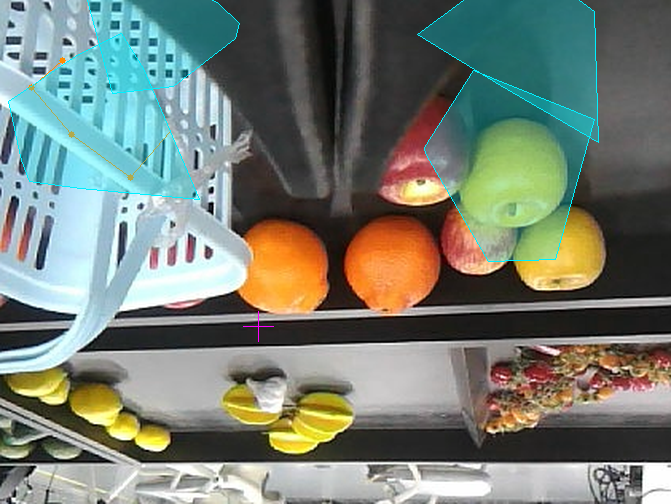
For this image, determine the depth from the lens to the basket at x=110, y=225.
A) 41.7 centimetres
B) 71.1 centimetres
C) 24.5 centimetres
A)
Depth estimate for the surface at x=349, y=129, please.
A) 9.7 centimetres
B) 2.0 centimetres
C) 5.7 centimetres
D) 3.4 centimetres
A)
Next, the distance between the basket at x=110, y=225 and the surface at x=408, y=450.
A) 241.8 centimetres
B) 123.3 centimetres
B)
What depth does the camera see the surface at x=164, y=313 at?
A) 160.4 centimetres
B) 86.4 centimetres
B)
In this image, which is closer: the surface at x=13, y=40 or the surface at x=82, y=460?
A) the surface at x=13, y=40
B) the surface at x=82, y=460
A)
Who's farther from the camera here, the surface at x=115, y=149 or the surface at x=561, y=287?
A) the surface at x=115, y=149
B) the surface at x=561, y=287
B)
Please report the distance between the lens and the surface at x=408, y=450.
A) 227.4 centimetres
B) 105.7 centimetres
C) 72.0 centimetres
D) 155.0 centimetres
D)
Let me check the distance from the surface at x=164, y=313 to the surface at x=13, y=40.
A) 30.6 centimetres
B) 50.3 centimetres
B)
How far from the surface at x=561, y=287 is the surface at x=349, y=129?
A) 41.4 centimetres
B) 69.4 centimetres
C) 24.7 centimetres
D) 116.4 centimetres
B)
